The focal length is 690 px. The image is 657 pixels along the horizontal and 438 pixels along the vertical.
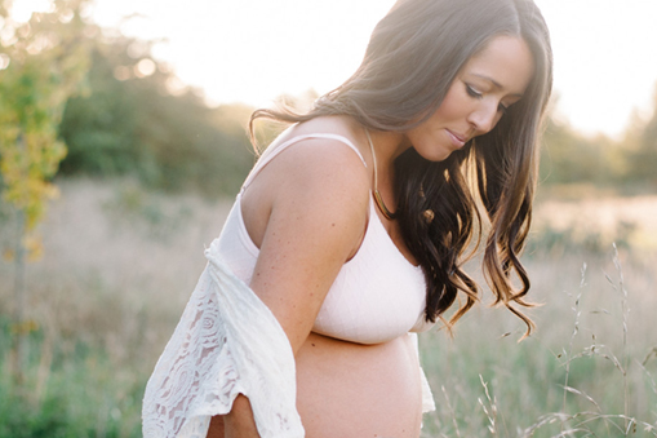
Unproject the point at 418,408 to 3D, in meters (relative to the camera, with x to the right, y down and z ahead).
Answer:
(0.21, 0.45, 1.62)

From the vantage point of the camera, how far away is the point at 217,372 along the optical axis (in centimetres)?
116

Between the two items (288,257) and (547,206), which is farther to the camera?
(547,206)

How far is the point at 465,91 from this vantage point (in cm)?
148

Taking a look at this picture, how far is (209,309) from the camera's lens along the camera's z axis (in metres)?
1.35

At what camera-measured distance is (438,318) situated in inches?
69.0

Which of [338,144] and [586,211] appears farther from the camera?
[586,211]

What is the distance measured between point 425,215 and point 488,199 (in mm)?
249

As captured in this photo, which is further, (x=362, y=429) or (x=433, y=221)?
(x=433, y=221)

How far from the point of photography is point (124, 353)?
483 centimetres

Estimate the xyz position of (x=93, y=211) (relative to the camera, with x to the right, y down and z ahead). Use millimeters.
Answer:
(-3549, -123, 10153)

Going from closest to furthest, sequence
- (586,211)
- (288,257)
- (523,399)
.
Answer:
(288,257)
(523,399)
(586,211)

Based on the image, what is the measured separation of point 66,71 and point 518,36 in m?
3.68

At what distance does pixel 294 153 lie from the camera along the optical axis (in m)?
1.25

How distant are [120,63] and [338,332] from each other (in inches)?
784

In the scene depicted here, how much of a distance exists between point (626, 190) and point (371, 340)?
135 ft

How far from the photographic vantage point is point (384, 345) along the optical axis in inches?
60.3

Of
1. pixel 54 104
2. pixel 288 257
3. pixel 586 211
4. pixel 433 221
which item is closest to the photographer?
pixel 288 257

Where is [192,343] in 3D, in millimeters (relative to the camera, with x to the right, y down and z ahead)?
(-273, 249, 1352)

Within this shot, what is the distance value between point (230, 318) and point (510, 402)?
267 cm

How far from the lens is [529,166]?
1.80 m

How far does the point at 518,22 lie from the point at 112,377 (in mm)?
3702

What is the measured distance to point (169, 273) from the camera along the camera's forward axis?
6838 mm
